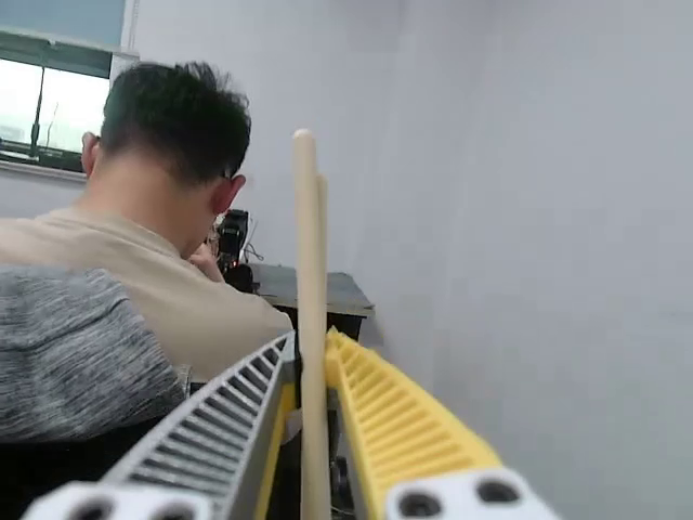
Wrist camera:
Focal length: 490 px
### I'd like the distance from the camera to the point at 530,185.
51.0 in

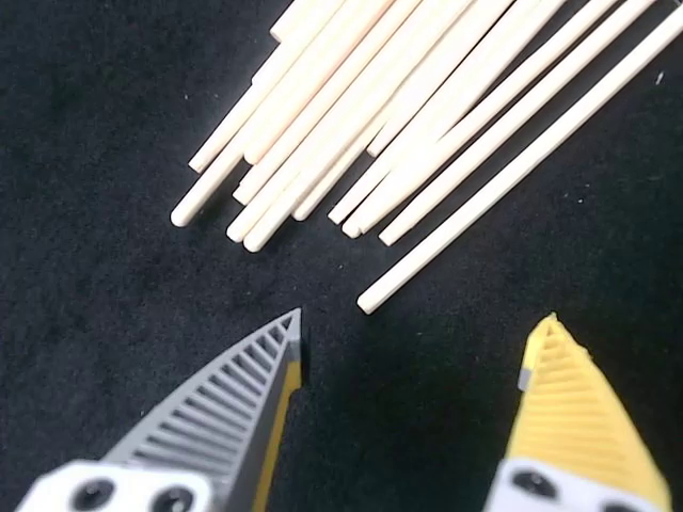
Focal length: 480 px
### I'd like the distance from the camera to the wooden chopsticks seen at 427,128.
5.8 in

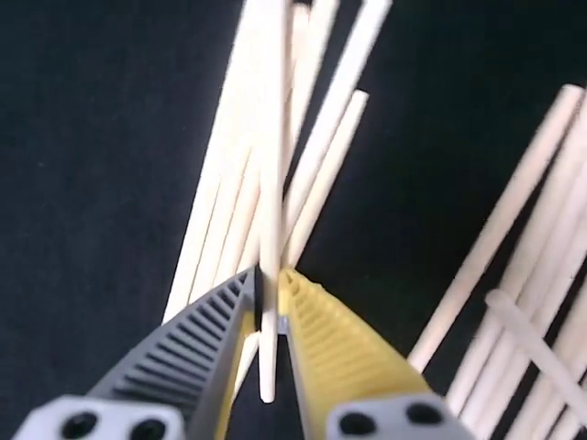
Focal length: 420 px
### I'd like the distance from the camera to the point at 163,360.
3.6 in

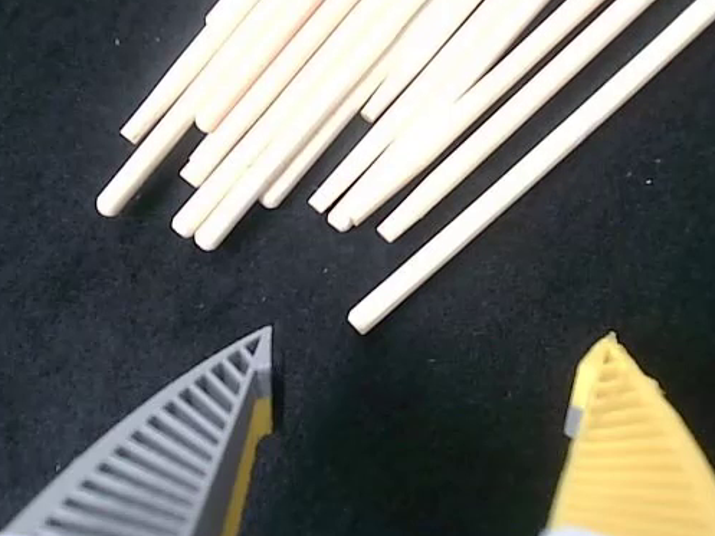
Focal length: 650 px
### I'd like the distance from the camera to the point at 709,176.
5.7 in

